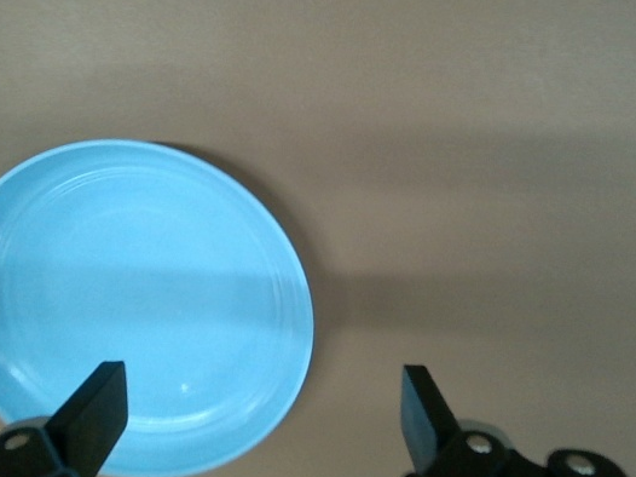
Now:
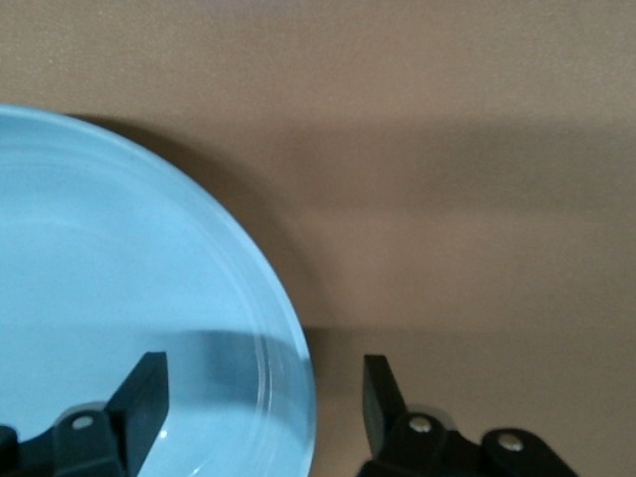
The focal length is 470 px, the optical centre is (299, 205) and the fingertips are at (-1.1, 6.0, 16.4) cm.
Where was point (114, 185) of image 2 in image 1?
[185, 186]
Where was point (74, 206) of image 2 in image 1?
[158, 199]
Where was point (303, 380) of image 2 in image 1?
[305, 308]
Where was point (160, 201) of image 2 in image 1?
[214, 196]
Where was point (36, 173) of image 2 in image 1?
[135, 179]
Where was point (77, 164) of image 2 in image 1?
[162, 173]
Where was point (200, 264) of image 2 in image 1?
[238, 235]
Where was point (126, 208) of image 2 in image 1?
[192, 201]
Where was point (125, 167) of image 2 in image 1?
[194, 175]
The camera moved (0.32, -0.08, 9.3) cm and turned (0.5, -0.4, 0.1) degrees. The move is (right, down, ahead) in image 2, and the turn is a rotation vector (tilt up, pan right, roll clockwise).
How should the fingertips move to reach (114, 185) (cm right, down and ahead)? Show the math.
Same point in image 1: (185, 186)
Lens distortion: small
Without the rotation = (185, 186) rotated by (-0.5, 0.4, -0.1) degrees = (188, 190)
Disparity in x = 188 - 114 = 74 px
Pixels from centre = 188 - 299 = -111 px
Depth = (focal length * move right - pixels from centre * move ahead) / disparity = (470 * 0.32 - (-111) * 9.3) / 74 = (150.4 - (-1032.3)) / 74 = 1182.7 / 74 = 16.0 cm
Right of the camera = (x - centre x) * depth / focal length = (114 - 299) * 16.0 / 470 = -6.3 cm
Down from the camera = (y - centre y) * depth / focal length = (185 - 205) * 16.0 / 470 = -0.7 cm
Offset = (right, down, depth) - fingertips = (-6.3, -0.7, 16.0) - (-1.1, 6.0, 16.4) = (-5.2, -6.7, -0.4) cm
If I closed now, would that point be between the fingertips? no
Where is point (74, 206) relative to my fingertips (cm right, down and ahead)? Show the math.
Same point in image 1: (158, 199)
Lens distortion: small
Without the rotation = (158, 199) rotated by (-0.5, 0.4, -0.1) degrees = (162, 203)
Disparity in x = 162 - 74 = 88 px
Pixels from centre = 162 - 299 = -137 px
Depth = (focal length * move right - pixels from centre * move ahead) / disparity = (470 * 0.32 - (-137) * 9.3) / 88 = (150.4 - (-1274.1)) / 88 = 1424.5 / 88 = 16.2 cm
Right of the camera = (x - centre x) * depth / focal length = (74 - 299) * 16.2 / 470 = -7.8 cm
Down from the camera = (y - centre y) * depth / focal length = (206 - 205) * 16.2 / 470 = 0.0 cm
Offset = (right, down, depth) - fingertips = (-7.8, 0.0, 16.2) - (-1.1, 6.0, 16.4) = (-6.7, -6.0, -0.2) cm
If I closed now, would that point be between the fingertips? no
